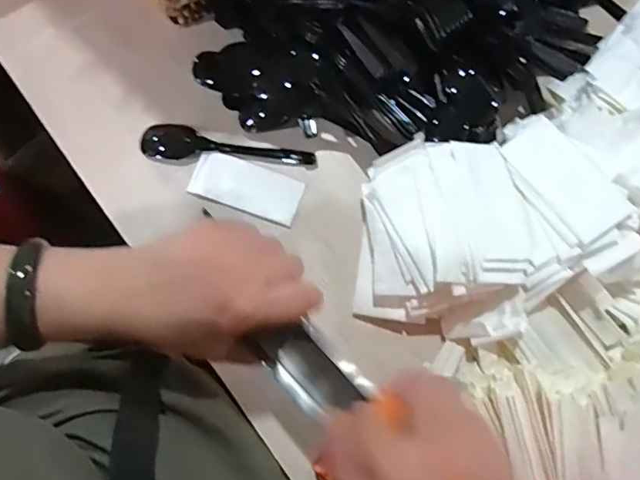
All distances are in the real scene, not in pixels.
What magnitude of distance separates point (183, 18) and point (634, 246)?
16.48 inches

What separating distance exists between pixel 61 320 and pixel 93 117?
225mm

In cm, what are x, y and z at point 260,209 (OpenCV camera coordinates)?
(-5.2, -2.7, 43.9)

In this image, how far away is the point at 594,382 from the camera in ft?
1.211

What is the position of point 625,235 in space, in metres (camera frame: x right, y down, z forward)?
(0.223, -0.004, 0.361)

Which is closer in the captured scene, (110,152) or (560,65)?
(560,65)

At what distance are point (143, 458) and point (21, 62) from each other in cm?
36.9

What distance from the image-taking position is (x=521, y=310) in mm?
379

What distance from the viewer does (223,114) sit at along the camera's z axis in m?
0.443

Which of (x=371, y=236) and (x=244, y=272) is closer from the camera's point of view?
(x=244, y=272)

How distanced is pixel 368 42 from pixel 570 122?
0.177 metres

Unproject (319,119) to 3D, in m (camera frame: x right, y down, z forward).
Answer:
(0.000, -0.107, 0.441)

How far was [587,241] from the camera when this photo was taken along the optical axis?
35.9cm

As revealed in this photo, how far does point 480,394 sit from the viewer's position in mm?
379

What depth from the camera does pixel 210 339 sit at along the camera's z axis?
12.44 inches

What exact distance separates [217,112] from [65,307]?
0.218 m

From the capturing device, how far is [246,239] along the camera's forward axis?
0.320m

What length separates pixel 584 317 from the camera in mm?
399

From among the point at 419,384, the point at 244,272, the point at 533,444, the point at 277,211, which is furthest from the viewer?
the point at 277,211

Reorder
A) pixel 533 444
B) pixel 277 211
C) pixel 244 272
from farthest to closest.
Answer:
pixel 277 211
pixel 533 444
pixel 244 272

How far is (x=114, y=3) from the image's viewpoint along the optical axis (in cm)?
45.6

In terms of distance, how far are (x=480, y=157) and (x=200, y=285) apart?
9.27 inches

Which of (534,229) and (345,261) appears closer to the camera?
(534,229)
